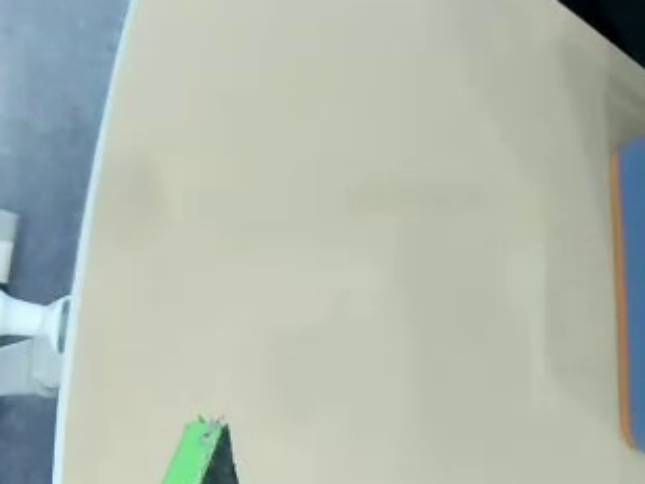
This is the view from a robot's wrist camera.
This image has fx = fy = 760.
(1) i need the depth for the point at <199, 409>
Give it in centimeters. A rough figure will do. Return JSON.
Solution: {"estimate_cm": 33}
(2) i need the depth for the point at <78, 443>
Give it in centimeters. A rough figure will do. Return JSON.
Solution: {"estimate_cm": 29}
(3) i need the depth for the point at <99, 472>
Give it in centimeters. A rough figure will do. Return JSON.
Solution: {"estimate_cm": 29}
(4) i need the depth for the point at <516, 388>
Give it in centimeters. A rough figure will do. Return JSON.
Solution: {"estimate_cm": 45}
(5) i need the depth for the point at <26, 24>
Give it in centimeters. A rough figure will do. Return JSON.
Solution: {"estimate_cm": 114}
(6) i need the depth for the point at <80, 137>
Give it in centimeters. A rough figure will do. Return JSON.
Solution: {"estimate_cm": 117}
